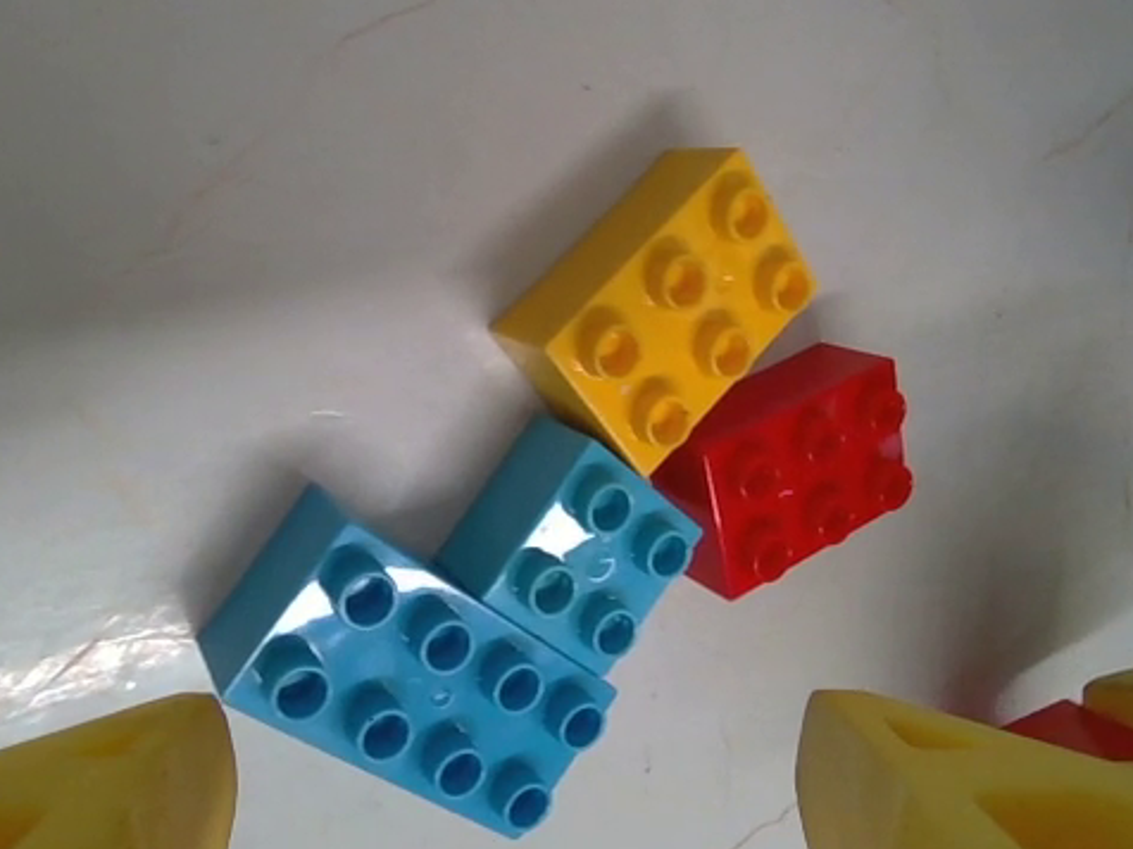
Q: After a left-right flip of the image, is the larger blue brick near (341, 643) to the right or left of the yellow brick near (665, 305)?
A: Right
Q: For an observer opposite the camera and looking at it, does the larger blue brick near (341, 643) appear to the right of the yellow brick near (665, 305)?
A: Yes
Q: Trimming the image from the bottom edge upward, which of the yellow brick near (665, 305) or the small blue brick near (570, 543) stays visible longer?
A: The yellow brick
